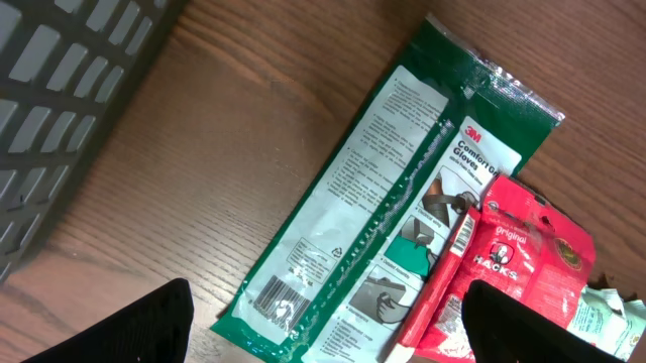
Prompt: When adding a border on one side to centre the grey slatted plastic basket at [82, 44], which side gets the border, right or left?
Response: Left.

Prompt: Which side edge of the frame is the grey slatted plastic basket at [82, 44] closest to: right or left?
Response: Left.

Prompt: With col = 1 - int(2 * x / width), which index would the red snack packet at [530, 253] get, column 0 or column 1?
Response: Column 0.

